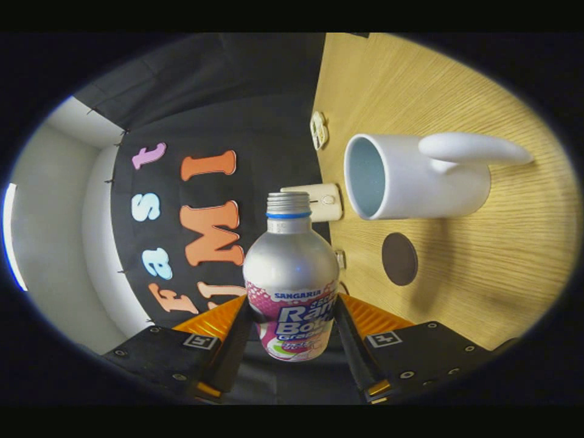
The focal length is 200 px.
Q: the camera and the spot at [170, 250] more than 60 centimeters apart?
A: yes
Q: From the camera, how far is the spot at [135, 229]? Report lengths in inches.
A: 30.5 inches
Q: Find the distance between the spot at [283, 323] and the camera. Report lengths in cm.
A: 10.5 centimeters
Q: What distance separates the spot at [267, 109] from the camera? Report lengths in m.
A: 0.647 meters
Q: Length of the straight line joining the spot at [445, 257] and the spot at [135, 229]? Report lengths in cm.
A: 111.5 centimeters
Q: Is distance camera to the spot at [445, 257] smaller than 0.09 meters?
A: no
